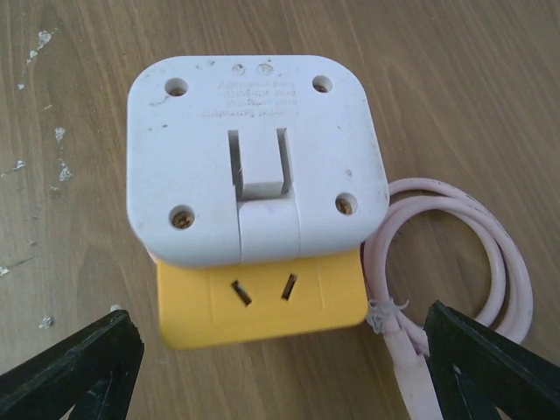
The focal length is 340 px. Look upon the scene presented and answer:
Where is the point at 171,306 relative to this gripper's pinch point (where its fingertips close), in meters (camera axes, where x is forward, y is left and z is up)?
(-0.007, 0.029, 0.008)

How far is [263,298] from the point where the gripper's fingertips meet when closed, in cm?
1.0

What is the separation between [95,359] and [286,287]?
0.049 m

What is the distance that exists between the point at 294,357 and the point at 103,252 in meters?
0.112

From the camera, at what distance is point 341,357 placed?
0.580 feet

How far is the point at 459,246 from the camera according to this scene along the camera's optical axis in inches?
8.02

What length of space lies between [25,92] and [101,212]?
0.286 feet

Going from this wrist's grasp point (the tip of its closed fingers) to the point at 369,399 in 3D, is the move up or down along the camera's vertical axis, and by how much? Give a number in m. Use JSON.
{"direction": "down", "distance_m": 0.063}

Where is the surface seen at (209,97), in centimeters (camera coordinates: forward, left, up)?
(8.9, 1.9, 3.0)

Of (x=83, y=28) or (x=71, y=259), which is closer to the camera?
(x=71, y=259)

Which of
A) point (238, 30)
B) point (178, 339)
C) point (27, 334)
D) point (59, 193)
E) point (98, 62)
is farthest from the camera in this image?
point (238, 30)

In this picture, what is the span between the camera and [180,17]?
0.740ft

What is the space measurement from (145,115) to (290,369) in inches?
5.53

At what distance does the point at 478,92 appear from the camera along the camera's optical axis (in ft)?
0.789

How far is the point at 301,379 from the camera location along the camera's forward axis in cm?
17.1

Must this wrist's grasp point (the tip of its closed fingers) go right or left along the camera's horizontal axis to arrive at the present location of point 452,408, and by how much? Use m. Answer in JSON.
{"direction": "right", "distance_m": 0.041}

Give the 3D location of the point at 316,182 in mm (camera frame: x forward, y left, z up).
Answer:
(86, -9, 7)

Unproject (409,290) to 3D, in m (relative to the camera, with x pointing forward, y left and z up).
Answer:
(0.192, -0.072, -0.044)

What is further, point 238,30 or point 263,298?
point 238,30

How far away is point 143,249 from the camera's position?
7.04 inches

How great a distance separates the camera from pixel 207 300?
0.092 m

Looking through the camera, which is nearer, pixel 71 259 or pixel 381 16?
pixel 71 259

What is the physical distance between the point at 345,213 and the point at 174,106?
0.169ft

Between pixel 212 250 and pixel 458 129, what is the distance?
211mm

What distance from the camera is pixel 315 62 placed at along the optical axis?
3.85 inches

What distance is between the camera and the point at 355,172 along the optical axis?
3.46 inches

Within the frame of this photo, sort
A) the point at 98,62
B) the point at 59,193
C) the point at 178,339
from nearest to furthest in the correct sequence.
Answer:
1. the point at 178,339
2. the point at 59,193
3. the point at 98,62
